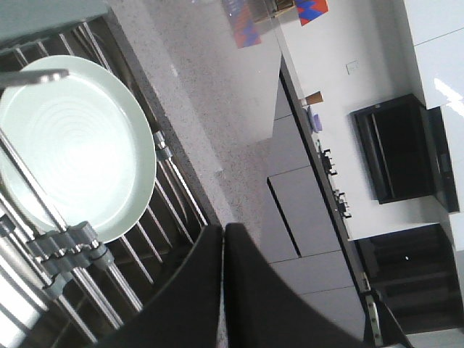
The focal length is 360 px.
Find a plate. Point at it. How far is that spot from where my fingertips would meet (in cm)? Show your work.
Where the fingertips would meet: pixel (222, 247), depth ≈ 12.0 cm
Plate: pixel (77, 128), depth ≈ 38.7 cm
Forward = object depth - fingertip depth = 38.7 - 12.0 = 26.7 cm
Right of the fingertips ≈ -15.5 cm
Down from the fingertips ≈ -6.2 cm
Straight-line distance = sqrt(forward^2 + right^2 + down^2) = sqrt(26.7^2 + (-15.5)^2 + (-6.2)^2) = 31.5 cm
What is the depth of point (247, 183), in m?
0.707
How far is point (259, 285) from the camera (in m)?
0.080
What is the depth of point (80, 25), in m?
0.394
